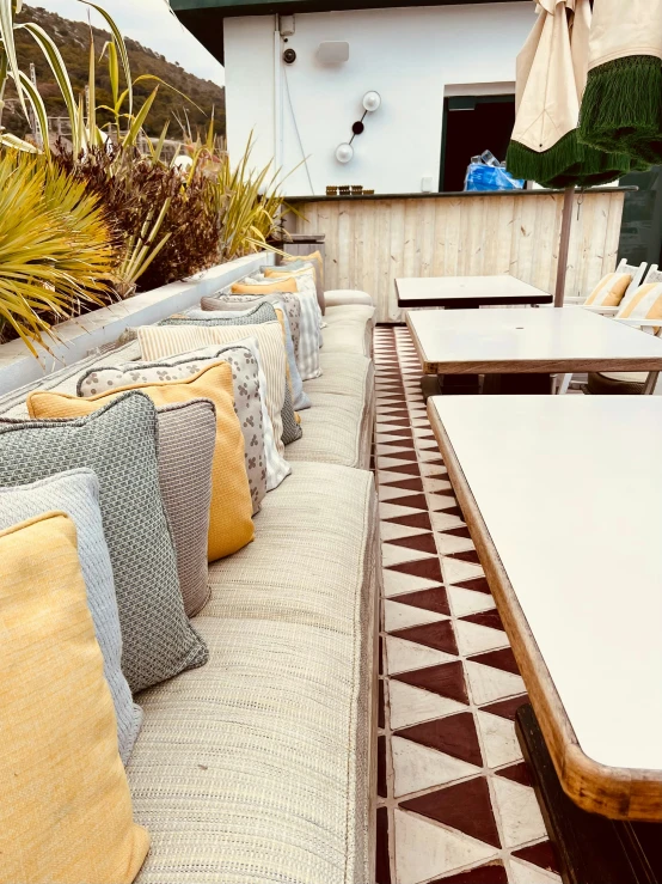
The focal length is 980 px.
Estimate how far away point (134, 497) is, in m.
1.887
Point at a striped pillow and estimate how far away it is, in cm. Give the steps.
Location: (222, 335)
Edge pixels: (141, 325), (284, 388)
Span in the image = √((284 − 141)² + (388 − 325)²) = 156 px
Actual span ≈ 44.2 cm
Depth = focal length × actual span / span in the image = 980 × 44.2 / 156 = 277.7 cm
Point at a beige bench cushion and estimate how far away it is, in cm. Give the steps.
Location: (336, 431)
Edge pixels: (286, 457), (373, 412)
Span in the image = √((373 − 286)² + (457 − 412)²) = 98 px
Actual span ≈ 31.7 cm
Depth = focal length × actual span / span in the image = 980 × 31.7 / 98 = 317.0 cm
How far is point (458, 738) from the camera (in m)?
2.490
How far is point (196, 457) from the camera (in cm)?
208.7
